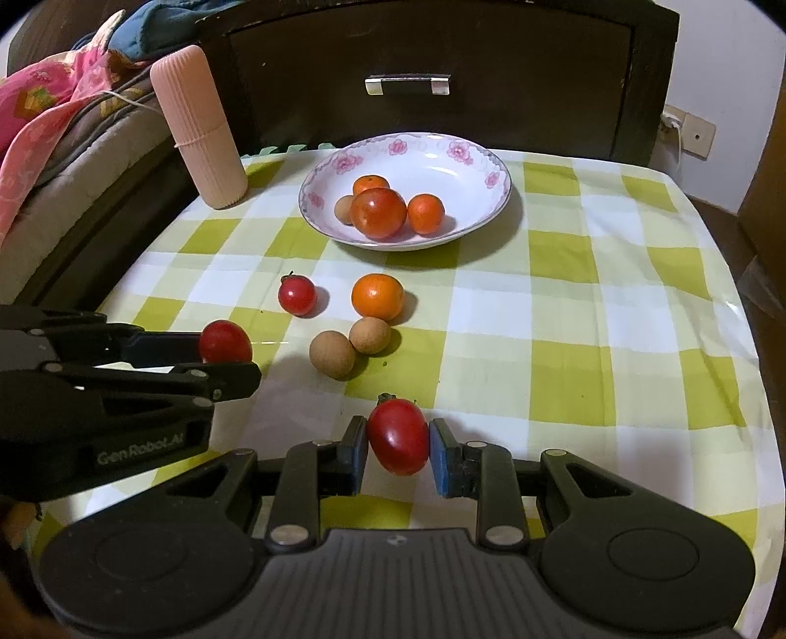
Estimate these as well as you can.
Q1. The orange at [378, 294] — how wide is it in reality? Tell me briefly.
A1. I'd say 3.5 cm.

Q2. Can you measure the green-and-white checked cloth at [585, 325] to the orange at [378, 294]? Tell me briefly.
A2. ~14.4 cm

